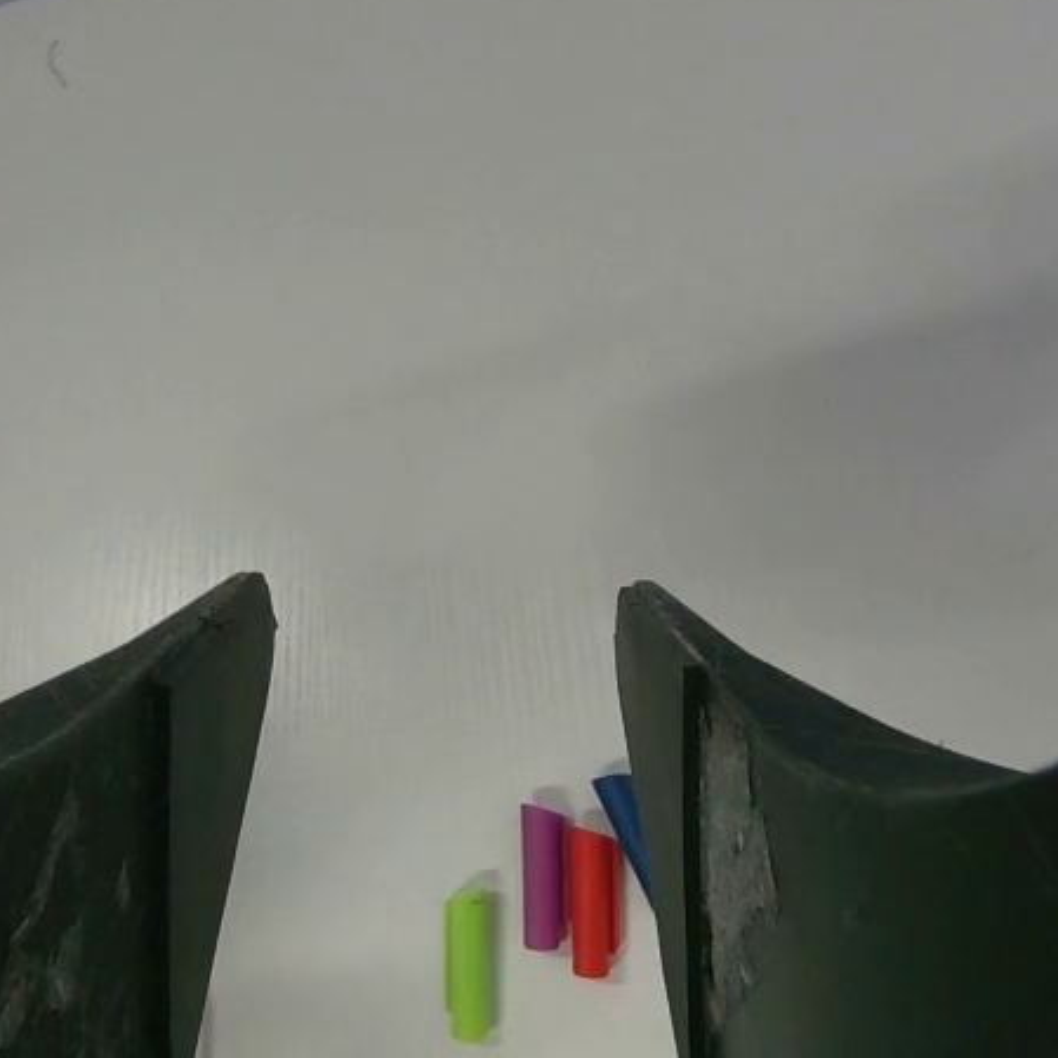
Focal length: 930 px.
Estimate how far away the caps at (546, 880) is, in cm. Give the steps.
True size ≈ 4.1 cm
Opposite edges: (546, 807), (546, 950)
Size in the image = 950 − 807 = 143 px
Distance from the camera = focal length × true size / size in the image = 930 × 4.1 / 143 = 26.7 cm
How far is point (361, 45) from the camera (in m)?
0.420
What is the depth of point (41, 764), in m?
0.076
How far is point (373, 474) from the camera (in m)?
0.349
